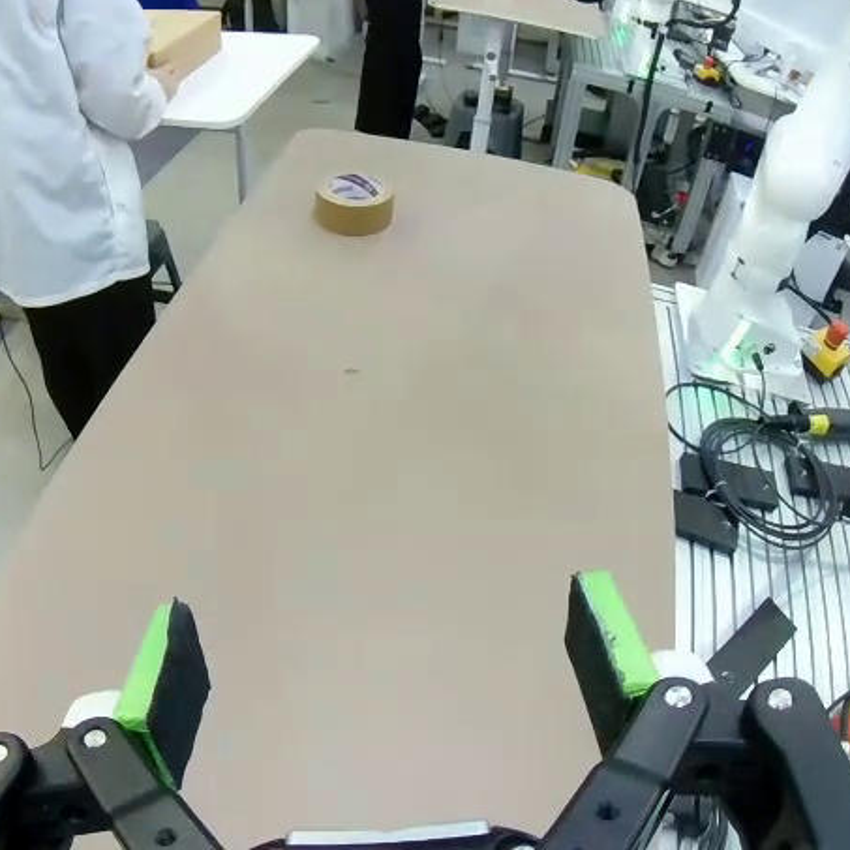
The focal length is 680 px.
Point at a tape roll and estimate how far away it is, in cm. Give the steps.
Pixel: (351, 207)
Edges: (316, 204), (393, 204)
Apparent span = 393 - 316 = 77 px
Actual span: about 10.5 cm
Depth = focal length * actual span / apparent span = 680 * 10.5 / 77 = 92.7 cm
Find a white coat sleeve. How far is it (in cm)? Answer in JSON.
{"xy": [102, 19], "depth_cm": 77.7}
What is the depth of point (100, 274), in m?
1.030
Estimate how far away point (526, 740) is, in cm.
46.9
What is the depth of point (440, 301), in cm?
82.4
